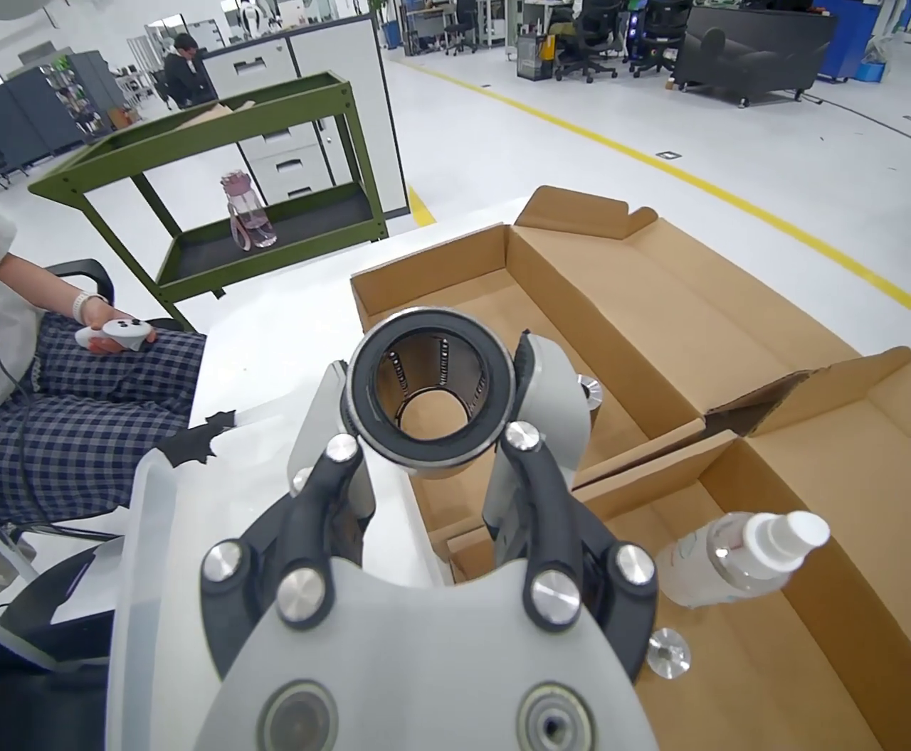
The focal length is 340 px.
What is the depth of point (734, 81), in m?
2.38
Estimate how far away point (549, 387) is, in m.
0.10
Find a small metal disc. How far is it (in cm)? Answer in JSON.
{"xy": [669, 652], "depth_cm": 17.4}
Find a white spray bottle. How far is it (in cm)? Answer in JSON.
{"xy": [719, 561], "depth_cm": 15.8}
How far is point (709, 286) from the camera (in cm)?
40.6
